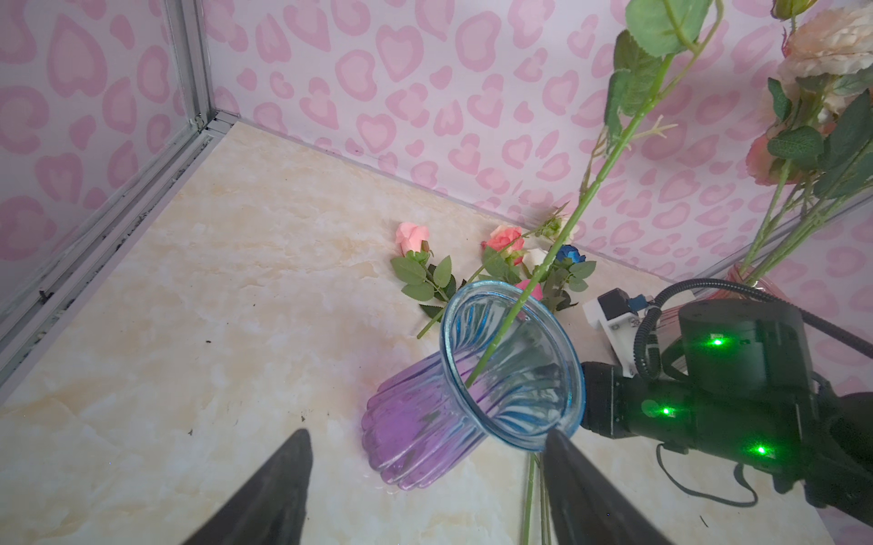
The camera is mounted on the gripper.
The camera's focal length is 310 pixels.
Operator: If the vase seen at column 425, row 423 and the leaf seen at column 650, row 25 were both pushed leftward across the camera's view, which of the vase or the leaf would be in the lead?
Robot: the vase
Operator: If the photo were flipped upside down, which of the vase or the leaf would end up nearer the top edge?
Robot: the vase
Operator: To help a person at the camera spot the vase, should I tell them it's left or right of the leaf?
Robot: left
